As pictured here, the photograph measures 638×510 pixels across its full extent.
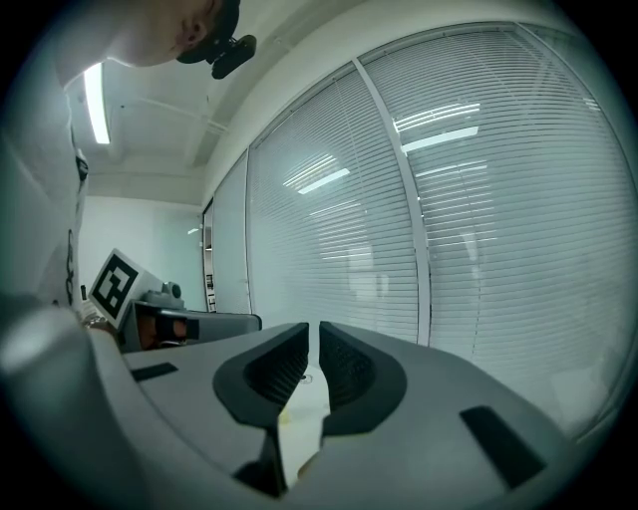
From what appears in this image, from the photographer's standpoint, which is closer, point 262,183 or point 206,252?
point 262,183

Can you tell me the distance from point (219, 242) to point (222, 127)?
1751mm

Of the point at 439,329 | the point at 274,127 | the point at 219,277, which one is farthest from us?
the point at 219,277

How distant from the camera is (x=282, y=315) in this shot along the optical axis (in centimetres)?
82.8

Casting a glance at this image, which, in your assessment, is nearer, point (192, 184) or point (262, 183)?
point (262, 183)

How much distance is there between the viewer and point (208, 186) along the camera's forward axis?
2081 millimetres

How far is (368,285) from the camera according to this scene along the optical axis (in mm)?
525

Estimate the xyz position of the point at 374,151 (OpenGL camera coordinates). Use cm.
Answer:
(21.0, 39.1, -50.3)

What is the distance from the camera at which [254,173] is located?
107.5 cm

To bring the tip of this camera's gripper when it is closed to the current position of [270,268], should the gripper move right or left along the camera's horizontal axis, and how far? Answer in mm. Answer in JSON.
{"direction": "left", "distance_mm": 297}

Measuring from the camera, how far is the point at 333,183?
0.62 m

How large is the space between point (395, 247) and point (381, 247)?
0.05 metres

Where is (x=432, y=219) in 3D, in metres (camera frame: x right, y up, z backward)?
(0.346, 0.102, -0.398)

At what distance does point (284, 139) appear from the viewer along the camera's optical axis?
2.808 feet

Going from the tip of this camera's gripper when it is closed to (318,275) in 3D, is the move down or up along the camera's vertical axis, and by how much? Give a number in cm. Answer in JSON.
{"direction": "down", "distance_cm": 5.0}

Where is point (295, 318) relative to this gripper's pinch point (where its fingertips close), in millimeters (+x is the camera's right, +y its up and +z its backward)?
(-124, -298, -652)

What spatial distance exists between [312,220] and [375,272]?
366mm

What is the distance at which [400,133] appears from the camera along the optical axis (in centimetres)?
43.6

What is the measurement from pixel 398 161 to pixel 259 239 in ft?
2.95

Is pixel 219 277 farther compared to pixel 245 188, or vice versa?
pixel 219 277

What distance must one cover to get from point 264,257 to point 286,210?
13.41 inches

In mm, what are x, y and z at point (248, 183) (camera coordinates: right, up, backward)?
(-600, 578, -1132)

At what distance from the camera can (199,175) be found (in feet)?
7.99

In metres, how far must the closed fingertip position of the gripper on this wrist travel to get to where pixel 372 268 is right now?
0.45

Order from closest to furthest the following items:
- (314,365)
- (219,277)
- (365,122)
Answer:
(365,122)
(314,365)
(219,277)

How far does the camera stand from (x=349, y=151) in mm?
570

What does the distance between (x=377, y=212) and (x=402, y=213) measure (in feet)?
0.28
